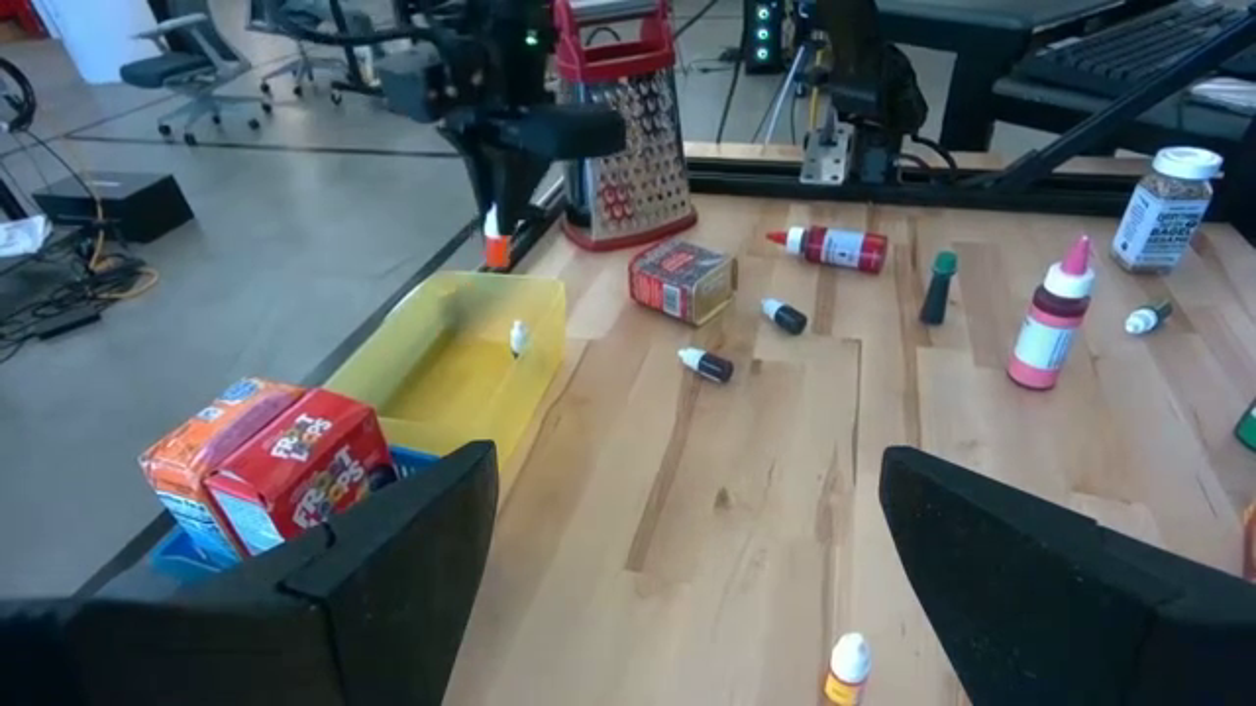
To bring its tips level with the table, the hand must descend 234 millimetres.
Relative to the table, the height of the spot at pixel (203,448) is 120 millimetres.
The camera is 324 millimetres above the table.
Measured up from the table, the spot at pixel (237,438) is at 120 millimetres.
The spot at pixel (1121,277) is 0 millimetres above the table.
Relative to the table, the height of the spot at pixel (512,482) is 0 millimetres.
